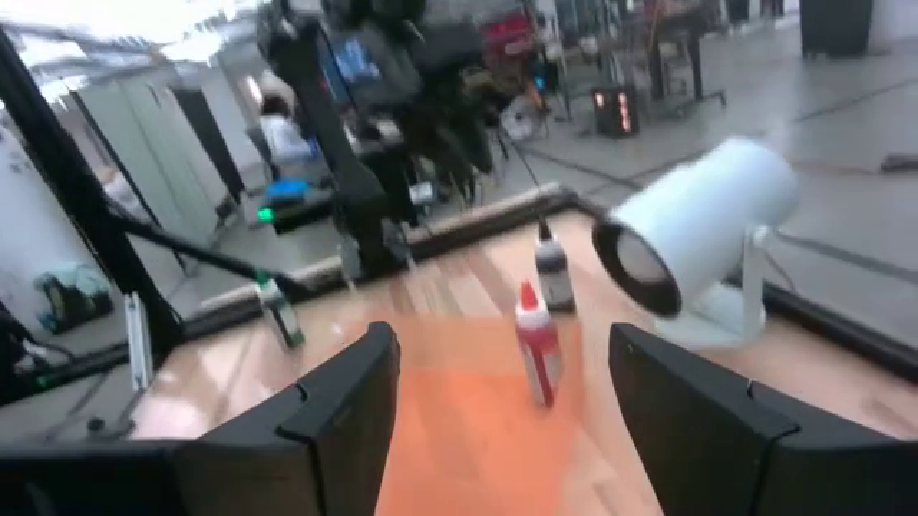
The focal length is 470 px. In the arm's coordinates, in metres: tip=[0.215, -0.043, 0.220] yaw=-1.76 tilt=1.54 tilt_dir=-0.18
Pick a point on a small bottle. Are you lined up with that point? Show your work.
Small bottle: at (537, 330)
Going straight down, the gripper lands: below the image
Offset right in the image ≈ 0.021 m
Offset up in the image ≈ 0.240 m
Image right, in the arm's axes = (cos(yaw), sin(yaw)) = (cos(-1.76), sin(-1.76)) = (-0.188, -0.982)
Image up, in the arm's axes = (-sin(yaw), cos(yaw)) = (0.982, -0.188)
Move = offset right × image right + offset up × image up = 0.021 × (-0.188, -0.982) + 0.240 × (0.982, -0.188) = (0.232, -0.066) m
New position = tip + move = (0.215, -0.043) + (0.232, -0.066) = (0.447, -0.109) m
Distance to move = √(0.232² + (-0.066)²) = 0.241 m
Lined up (within 0.02 m)? 0.241 ≥ 0.02, so no
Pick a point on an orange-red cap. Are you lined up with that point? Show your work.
Orange-red cap: at (527, 293)
Going straight down, the gripper lands: below the image
Offset right in the image ≈ 0.019 m
Offset up in the image ≈ 0.253 m
Image right, in the arm's axes = (cos(yaw), sin(yaw)) = (cos(-1.76), sin(-1.76)) = (-0.188, -0.982)
Image up, in the arm's axes = (-sin(yaw), cos(yaw)) = (0.982, -0.188)
Move = offset right × image right + offset up × image up = 0.019 × (-0.188, -0.982) + 0.253 × (0.982, -0.188) = (0.245, -0.066) m
New position = tip + move = (0.215, -0.043) + (0.245, -0.066) = (0.460, -0.109) m
Distance to move = √(0.245² + (-0.066)²) = 0.254 m
Lined up (within 0.02 m)? 0.254 ≥ 0.02, so no
